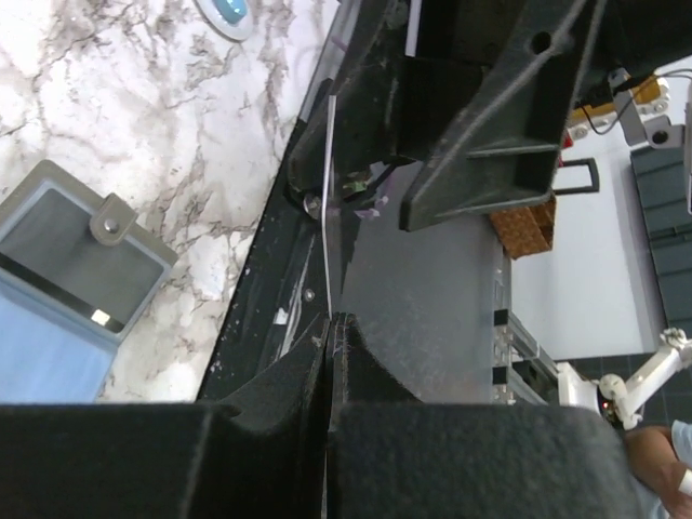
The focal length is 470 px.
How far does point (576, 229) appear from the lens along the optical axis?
252.5 cm

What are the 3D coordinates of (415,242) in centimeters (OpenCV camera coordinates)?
(10.0, -2.4, 67.1)

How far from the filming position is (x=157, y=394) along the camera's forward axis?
33.1cm

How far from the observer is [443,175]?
0.537 ft

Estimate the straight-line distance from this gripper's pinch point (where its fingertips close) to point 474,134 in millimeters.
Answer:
84

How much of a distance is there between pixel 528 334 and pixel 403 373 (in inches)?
16.14

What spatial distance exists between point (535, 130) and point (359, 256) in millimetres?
374

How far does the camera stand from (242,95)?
1.545 feet

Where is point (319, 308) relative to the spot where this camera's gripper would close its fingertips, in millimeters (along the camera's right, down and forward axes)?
(-23, 30, 331)

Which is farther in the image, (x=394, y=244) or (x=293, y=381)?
(x=394, y=244)

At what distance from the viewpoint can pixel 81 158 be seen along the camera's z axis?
329mm

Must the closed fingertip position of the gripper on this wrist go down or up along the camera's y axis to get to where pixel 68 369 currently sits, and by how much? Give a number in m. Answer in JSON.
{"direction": "down", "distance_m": 0.044}

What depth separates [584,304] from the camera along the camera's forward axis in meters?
2.33

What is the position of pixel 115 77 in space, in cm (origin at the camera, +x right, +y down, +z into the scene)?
(-17.8, -14.0, 36.4)

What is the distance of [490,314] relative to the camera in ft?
2.71

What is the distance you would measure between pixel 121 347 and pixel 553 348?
237.2 cm

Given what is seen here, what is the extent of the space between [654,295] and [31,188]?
2.50 metres

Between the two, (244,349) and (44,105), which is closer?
(44,105)

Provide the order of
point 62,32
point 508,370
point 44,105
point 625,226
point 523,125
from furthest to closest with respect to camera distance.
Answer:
point 625,226
point 508,370
point 62,32
point 44,105
point 523,125

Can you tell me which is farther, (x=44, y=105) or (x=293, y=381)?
(x=44, y=105)

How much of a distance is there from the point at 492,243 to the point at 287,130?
0.54 metres

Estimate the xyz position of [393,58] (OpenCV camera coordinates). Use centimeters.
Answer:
(2.2, -9.3, 21.7)

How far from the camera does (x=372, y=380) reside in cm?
8.9

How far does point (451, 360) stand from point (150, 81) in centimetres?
51.9

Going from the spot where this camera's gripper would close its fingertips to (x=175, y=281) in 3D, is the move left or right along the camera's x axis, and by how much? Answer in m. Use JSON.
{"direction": "left", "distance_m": 0.127}

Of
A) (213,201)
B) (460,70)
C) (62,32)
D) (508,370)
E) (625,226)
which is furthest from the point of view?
(625,226)

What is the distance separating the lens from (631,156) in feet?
8.28
